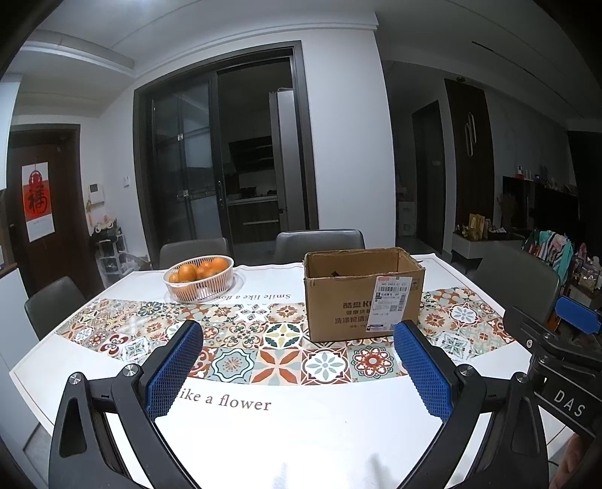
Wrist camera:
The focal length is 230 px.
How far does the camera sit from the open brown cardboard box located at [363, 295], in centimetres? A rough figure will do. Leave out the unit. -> 41
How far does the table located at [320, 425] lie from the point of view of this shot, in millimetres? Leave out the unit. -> 271
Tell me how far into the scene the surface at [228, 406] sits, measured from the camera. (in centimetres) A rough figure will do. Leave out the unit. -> 31
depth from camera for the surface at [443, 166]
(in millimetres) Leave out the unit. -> 2412
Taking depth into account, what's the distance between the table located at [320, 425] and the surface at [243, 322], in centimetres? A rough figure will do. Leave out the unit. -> 34
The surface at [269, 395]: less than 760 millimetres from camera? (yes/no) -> Yes
